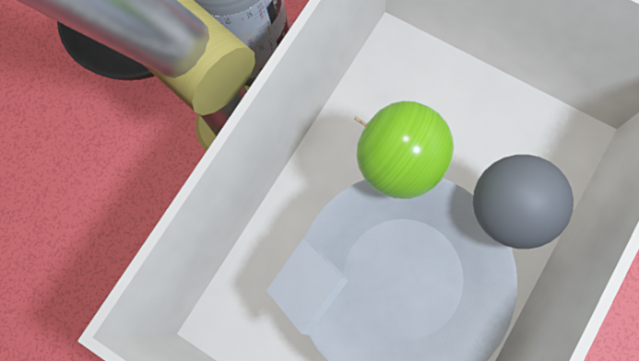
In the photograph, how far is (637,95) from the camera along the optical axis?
0.469 meters

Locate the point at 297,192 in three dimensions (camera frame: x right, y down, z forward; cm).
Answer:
(-2.1, 1.2, 53.7)

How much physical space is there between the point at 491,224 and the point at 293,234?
0.199m

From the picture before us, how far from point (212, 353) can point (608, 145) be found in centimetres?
40.4

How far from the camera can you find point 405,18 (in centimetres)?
56.7

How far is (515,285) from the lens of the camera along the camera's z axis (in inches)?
16.83

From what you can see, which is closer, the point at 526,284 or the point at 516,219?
the point at 516,219

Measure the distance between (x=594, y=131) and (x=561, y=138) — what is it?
32mm

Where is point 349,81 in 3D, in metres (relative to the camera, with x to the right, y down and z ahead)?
(0.029, -0.097, 0.561)

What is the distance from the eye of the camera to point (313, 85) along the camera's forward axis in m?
0.487

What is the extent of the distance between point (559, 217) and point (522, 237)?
0.087ft

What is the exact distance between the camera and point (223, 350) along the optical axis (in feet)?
1.664

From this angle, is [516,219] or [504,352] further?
[504,352]

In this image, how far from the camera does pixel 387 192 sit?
0.393 m

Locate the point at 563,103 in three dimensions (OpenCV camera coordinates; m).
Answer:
(0.231, -0.073, 0.541)

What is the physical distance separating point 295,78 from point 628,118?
299 millimetres

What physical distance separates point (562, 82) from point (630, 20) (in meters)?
0.116

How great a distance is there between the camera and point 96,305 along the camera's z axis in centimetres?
52.8

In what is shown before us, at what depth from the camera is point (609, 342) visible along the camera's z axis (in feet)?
1.606

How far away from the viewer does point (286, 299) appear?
417 millimetres
